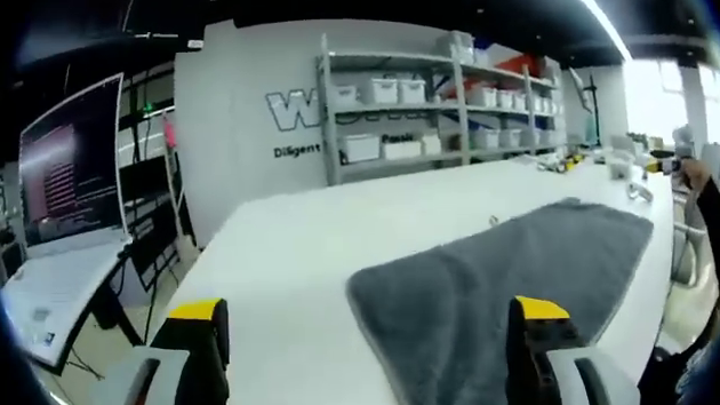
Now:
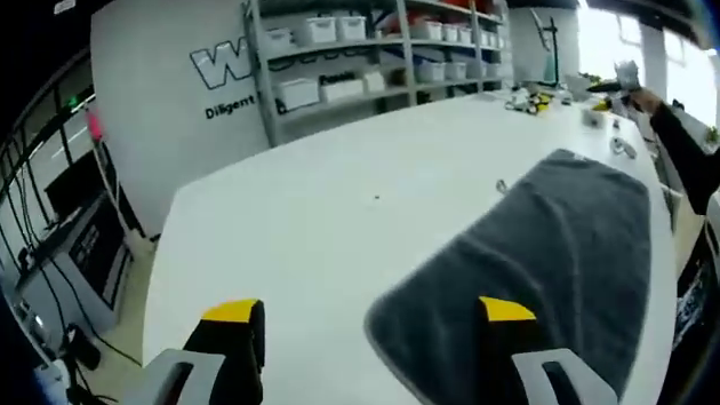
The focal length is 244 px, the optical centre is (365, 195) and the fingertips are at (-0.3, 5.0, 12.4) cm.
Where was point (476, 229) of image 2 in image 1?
[454, 242]
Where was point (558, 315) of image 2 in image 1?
[492, 311]
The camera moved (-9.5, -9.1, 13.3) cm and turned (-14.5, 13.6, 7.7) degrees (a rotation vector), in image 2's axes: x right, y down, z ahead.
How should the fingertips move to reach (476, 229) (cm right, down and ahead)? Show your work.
In image 1: (454, 242)
Lens distortion: small
Without the rotation = (454, 242) rotated by (14.5, -13.6, -7.7) degrees = (393, 171)
Shift in x = 393 − 476 = -83 px
Pixels from centre = 393 − 365 = 28 px
Depth = (focal length × move right − pixels from centre × move ahead) / shift = (244 × (-9.5) − 28 × 13.3) / (-83) = (-2318 − 372.4) / (-83) = -2690.4 / (-83) = 32.4 cm
Right of the camera ≈ 15.9 cm
Down from the camera ≈ 4.9 cm
From the fingertips = (right, down, depth) − fingertips = (15.9, 4.9, 32.4) − (-0.3, 5.0, 12.4) = (16.2, -0.1, 20.0) cm
Would the fingertips close on that exact spot? no
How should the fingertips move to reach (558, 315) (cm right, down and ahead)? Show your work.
In image 1: (492, 311)
Lens distortion: too large to triangulate
Depth ≈ 17.5 cm
Right of the camera ≈ 20.7 cm
Down from the camera ≈ 12.8 cm
From the fingertips = (right, down, depth) − fingertips = (20.7, 12.8, 17.5) − (-0.3, 5.0, 12.4) = (21.0, 7.8, 5.1) cm
Would the fingertips close on that exact spot? no
